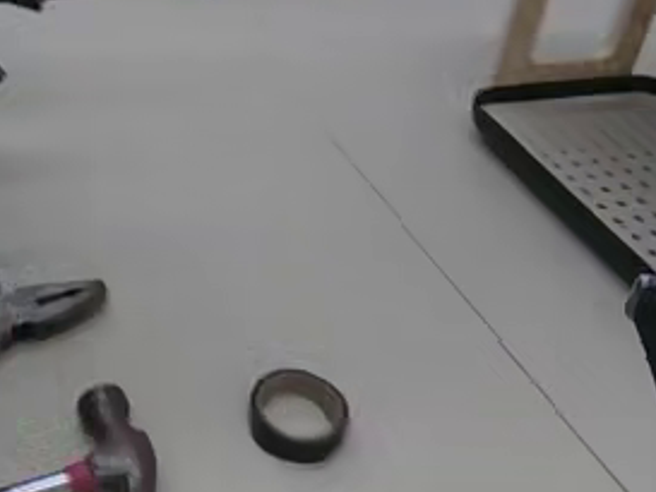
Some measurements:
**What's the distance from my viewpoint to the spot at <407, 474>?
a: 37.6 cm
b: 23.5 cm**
a

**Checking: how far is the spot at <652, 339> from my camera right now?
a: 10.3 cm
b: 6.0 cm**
a

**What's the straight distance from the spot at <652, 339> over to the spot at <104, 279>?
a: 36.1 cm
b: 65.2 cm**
a

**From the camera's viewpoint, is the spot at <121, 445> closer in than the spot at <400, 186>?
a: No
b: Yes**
b

